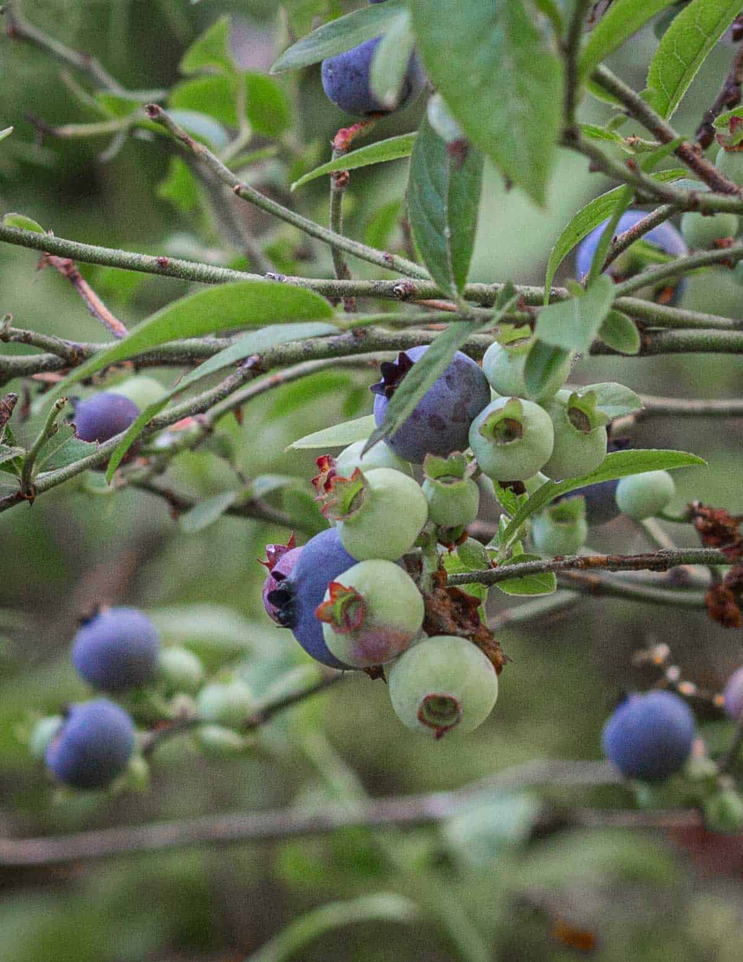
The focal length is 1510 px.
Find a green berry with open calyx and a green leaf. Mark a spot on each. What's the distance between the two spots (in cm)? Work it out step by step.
Green berry with open calyx: at (374, 511), depth ≈ 13.6 cm
Green leaf: at (203, 321), depth ≈ 12.3 cm
Gap in the image plane ≈ 2.1 cm
Depth gap = 13.6 - 12.3 = 1.3 cm
Total distance = sqrt(gap in the image plane^2 + depth gap^2) = sqrt(2.1^2 + 1.3^2) = 2.5 cm
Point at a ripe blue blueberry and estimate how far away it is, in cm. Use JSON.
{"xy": [311, 593], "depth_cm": 14.2}
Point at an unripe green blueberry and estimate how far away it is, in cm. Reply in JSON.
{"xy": [442, 686], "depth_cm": 13.4}
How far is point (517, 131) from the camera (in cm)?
11.2
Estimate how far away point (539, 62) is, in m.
0.11
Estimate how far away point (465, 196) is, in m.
0.14
